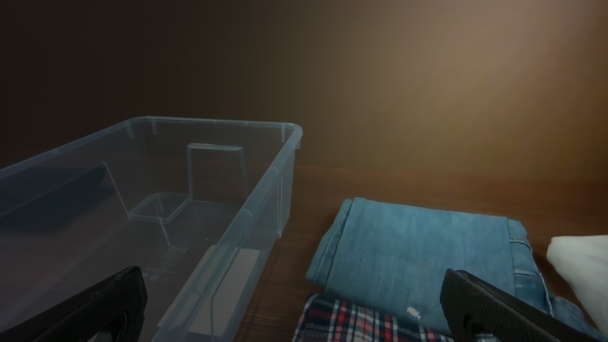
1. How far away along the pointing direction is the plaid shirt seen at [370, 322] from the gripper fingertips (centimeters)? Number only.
10.0
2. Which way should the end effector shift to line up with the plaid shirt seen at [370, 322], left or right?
right
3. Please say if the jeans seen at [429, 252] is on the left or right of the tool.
right
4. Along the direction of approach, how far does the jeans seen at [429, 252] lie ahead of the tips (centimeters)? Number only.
19.4
